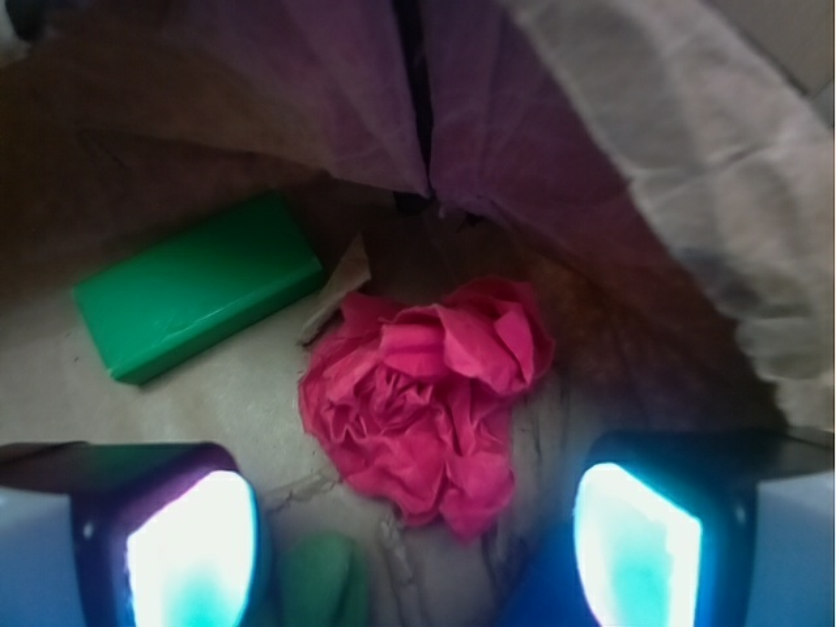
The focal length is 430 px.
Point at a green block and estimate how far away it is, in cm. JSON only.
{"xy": [166, 303], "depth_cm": 11.4}
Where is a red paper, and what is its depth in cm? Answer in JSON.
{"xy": [416, 443], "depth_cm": 9.8}
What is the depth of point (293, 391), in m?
0.122
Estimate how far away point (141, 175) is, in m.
0.123
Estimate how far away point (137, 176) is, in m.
0.122
